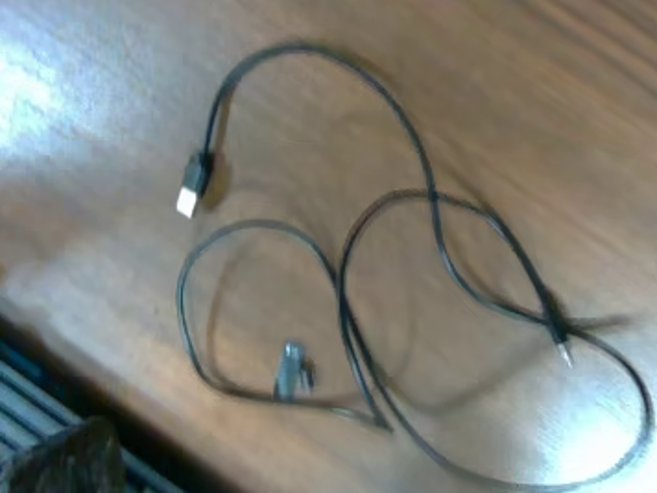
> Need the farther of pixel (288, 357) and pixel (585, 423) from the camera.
Pixel (288, 357)
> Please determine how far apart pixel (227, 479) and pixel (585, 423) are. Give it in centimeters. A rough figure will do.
22 centimeters
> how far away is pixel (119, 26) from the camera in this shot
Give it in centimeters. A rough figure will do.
34 centimeters
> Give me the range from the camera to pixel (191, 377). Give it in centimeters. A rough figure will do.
37 centimeters
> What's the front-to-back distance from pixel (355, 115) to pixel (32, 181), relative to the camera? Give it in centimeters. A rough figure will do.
8 centimeters
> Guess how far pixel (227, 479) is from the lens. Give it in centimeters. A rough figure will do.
38 centimeters
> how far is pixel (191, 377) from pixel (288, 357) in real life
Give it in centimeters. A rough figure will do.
7 centimeters
